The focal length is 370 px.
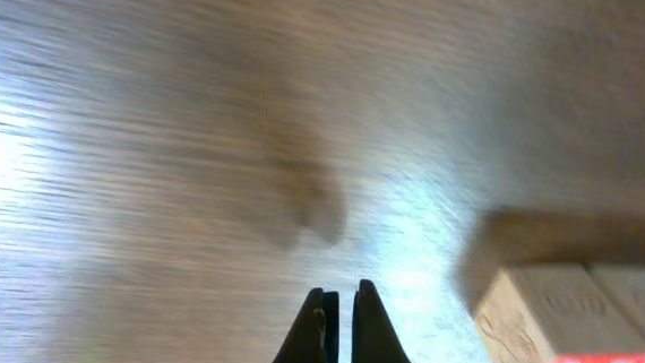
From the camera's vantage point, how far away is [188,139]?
8.1 cm

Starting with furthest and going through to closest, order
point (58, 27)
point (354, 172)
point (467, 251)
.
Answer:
point (467, 251) > point (354, 172) > point (58, 27)

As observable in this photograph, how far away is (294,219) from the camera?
0.10m

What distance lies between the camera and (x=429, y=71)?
0.251 feet

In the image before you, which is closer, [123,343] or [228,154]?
[228,154]

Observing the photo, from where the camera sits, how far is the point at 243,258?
0.10m

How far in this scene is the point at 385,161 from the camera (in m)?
0.09

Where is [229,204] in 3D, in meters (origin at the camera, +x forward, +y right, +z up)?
(0.092, -0.023, -0.006)

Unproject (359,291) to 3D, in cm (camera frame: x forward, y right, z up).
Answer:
(8.6, 0.9, -2.6)

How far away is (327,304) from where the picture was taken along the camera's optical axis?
85mm

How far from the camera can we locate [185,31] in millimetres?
68

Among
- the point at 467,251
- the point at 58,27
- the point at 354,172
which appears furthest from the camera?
the point at 467,251

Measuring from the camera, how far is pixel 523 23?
7.2 cm

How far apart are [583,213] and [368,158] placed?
0.07 metres

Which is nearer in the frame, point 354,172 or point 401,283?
point 354,172

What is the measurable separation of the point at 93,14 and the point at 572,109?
102 mm

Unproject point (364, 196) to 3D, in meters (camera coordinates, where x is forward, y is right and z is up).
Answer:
(0.094, 0.011, -0.004)

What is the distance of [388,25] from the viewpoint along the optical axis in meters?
0.07

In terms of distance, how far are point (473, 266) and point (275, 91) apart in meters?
0.08

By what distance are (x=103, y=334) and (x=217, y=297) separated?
0.04 meters

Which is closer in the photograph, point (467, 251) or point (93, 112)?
point (93, 112)

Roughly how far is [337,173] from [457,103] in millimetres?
32

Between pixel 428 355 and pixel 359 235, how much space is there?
75 millimetres
